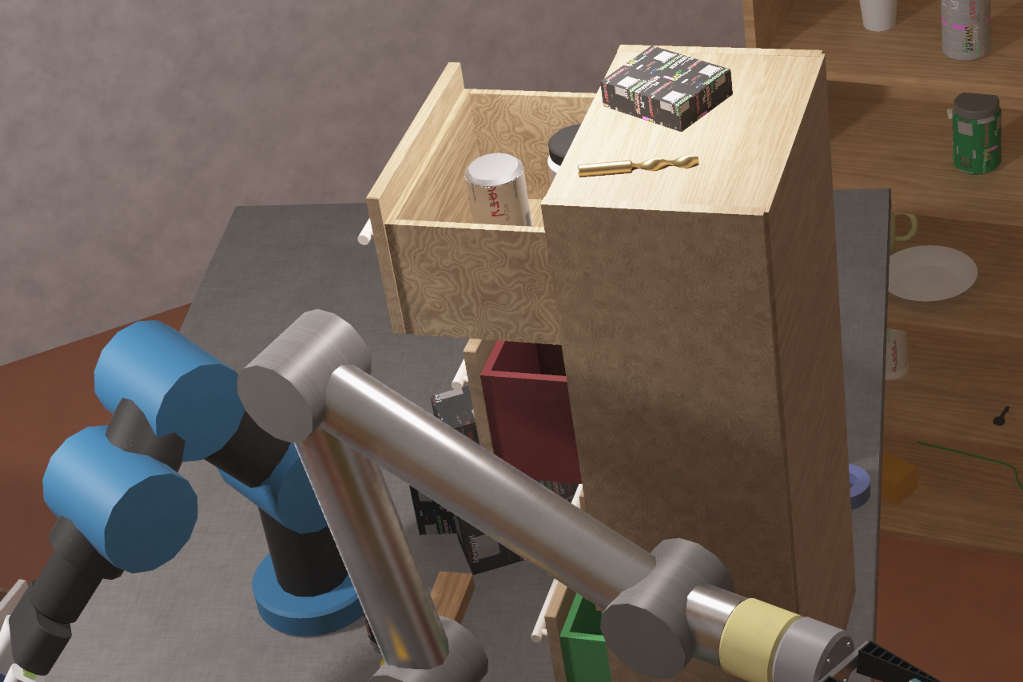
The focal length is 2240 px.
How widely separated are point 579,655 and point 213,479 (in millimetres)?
668

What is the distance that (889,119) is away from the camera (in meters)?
3.647

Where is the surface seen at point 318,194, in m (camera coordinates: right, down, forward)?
(-0.407, -0.309, 4.723)

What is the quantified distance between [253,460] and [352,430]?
16.00 inches

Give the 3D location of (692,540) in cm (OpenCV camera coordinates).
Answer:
(16.9, 18.6, 208.4)

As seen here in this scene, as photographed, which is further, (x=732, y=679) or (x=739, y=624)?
(x=732, y=679)

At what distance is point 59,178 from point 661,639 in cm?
284.8

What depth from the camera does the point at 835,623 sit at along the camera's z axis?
91.13 inches

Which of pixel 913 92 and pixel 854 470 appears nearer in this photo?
pixel 854 470

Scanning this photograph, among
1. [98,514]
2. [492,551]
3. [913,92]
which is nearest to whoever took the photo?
[98,514]

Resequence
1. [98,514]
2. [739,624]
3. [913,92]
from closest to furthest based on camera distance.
1. [739,624]
2. [98,514]
3. [913,92]

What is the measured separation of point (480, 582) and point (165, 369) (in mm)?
496

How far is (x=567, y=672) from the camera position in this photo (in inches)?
89.44

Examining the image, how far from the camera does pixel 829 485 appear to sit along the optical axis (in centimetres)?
222.4

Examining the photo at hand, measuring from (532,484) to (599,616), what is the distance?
1.463 ft

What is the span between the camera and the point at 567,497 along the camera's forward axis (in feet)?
8.268

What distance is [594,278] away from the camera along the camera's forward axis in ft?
6.335

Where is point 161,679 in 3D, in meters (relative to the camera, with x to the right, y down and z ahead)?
(-0.385, 0.373, 2.464)

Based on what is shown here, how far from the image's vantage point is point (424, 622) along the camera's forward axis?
2.109m

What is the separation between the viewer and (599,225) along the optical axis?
189.5 centimetres

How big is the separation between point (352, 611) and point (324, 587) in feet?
0.136

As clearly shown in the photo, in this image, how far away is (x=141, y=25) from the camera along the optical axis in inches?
172.16

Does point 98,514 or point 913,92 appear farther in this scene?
point 913,92
